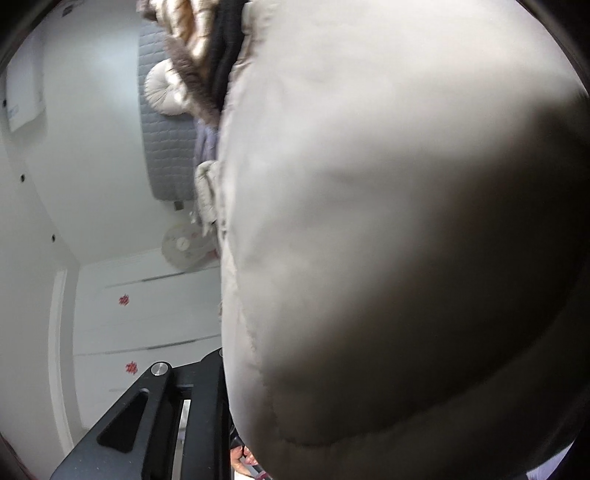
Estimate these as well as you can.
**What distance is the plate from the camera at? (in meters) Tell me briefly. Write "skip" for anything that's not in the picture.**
skip

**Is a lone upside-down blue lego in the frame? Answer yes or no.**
no

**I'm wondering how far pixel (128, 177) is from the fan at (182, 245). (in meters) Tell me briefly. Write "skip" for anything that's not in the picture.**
A string stretched from the fan at (182, 245) to pixel (128, 177) would measure 0.84 m.

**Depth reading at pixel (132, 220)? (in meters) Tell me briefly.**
From where the picture was taken, pixel (132, 220) is about 1.70 m away.

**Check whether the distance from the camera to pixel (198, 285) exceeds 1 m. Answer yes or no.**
yes

